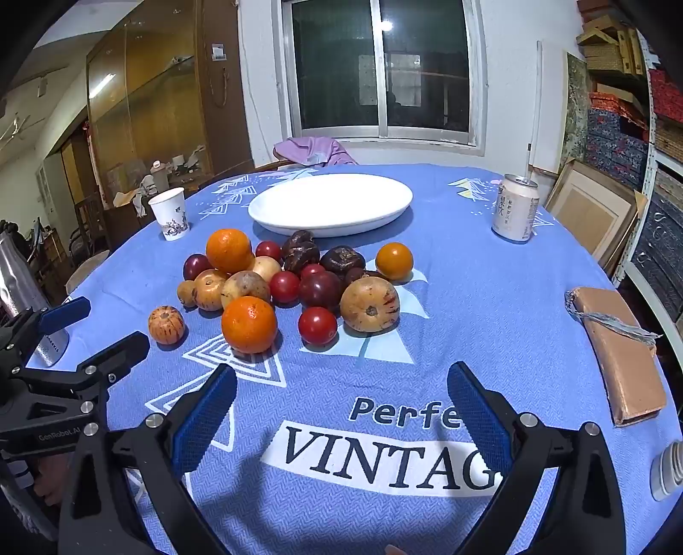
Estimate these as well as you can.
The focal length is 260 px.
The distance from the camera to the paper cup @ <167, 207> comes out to 36.7 cm.
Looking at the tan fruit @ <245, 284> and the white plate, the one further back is the white plate.
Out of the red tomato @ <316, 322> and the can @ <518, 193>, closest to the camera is the red tomato.
